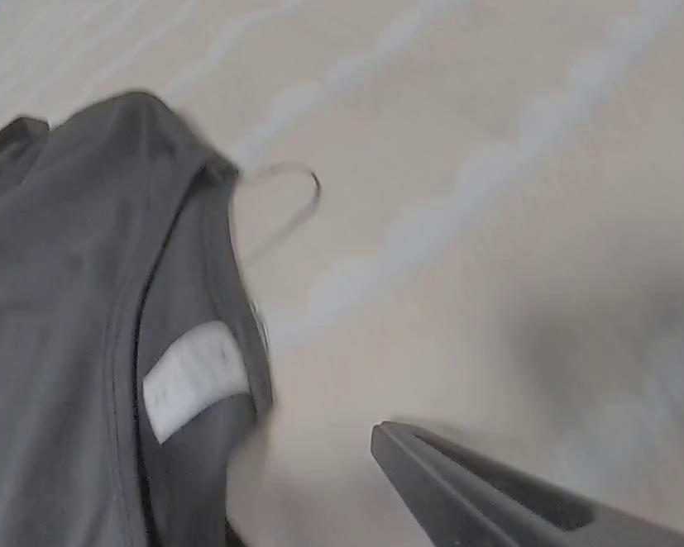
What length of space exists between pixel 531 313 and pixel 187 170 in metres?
0.124

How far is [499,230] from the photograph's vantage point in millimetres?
128

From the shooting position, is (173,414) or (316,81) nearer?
(173,414)

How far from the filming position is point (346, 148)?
15.4 centimetres

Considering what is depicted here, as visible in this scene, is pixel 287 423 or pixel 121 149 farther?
pixel 121 149

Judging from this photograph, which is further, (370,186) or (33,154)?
(33,154)

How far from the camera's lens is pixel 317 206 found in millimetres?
146

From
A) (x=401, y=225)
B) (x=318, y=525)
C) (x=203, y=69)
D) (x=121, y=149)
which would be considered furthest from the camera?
(x=203, y=69)

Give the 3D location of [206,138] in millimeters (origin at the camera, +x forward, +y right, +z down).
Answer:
(176, -57, -59)

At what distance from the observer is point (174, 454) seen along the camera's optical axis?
10.9 centimetres

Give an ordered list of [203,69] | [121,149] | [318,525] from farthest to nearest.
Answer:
[203,69] > [121,149] > [318,525]

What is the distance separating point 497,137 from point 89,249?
15.9cm

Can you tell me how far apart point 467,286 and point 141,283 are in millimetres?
103

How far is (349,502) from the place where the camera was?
10.5 centimetres

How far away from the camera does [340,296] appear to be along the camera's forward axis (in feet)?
0.429

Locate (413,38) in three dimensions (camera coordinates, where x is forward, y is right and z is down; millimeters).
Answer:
(171, 35, -95)

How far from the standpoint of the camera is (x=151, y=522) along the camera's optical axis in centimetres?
10.4

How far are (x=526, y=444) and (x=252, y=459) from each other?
0.069 metres

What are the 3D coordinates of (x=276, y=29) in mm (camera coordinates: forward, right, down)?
(199, -26, -124)

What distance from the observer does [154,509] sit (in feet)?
0.347

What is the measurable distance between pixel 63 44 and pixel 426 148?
35.1 cm

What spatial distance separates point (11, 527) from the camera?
0.348 feet

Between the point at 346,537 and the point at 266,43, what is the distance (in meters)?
0.206
